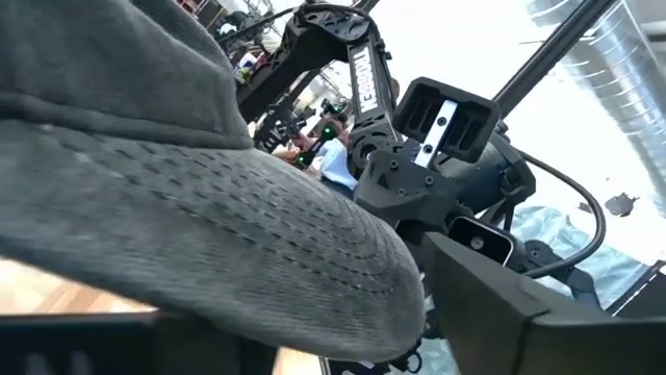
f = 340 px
| the spot at pixel (486, 196) distance from lens (mm) | 286 |
| larger camera distance the spot at pixel (477, 192) or the spot at pixel (566, 88) | spot at pixel (566, 88) |
| sensor-to-spot at pixel (441, 98) distance (mm) | 226 |
| the spot at pixel (641, 139) observed depth (mm) | 2216 |
| estimated depth of the spot at pixel (475, 99) (mm) | 218 |
